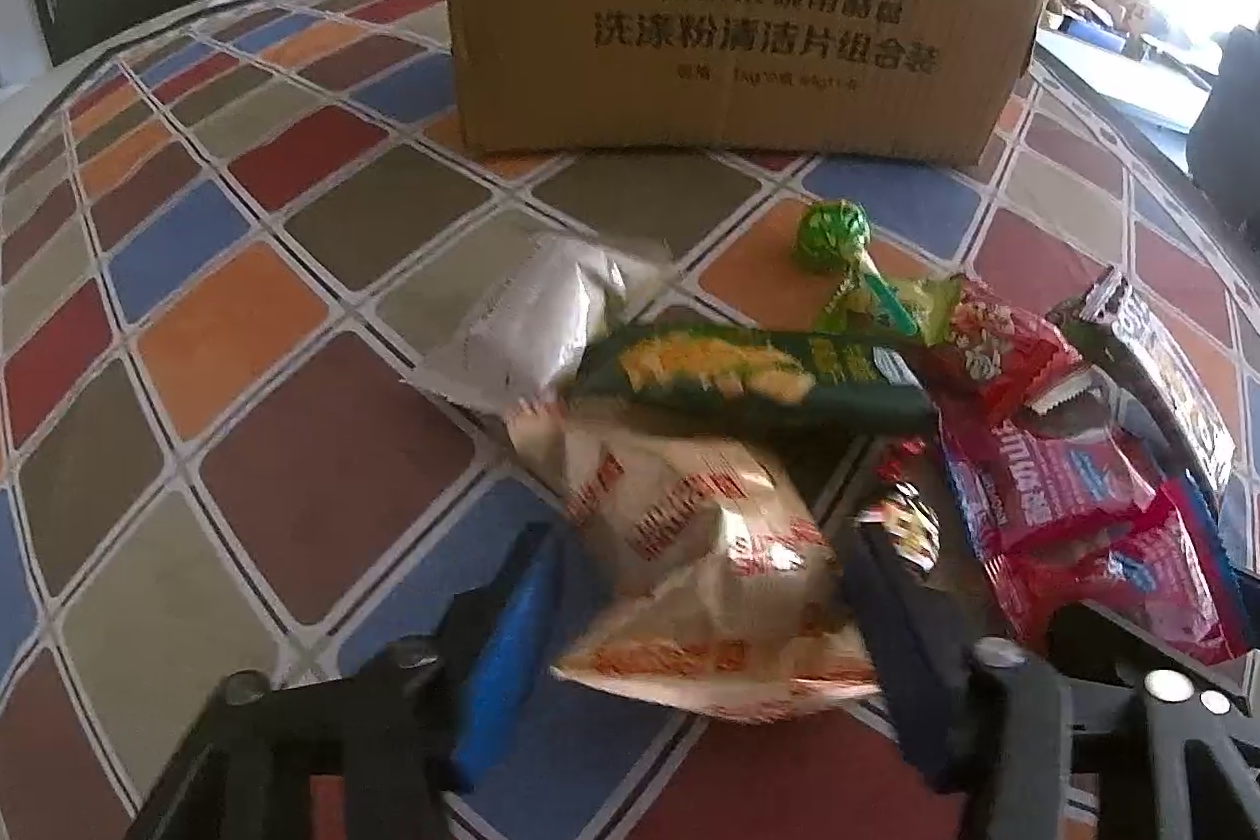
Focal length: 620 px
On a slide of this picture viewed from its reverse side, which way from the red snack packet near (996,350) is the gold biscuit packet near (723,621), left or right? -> Right
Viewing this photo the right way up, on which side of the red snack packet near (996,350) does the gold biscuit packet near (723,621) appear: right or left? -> Left
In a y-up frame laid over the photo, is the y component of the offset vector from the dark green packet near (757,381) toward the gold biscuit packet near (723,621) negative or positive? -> Negative
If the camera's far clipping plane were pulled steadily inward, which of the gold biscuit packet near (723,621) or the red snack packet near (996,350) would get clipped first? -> The red snack packet
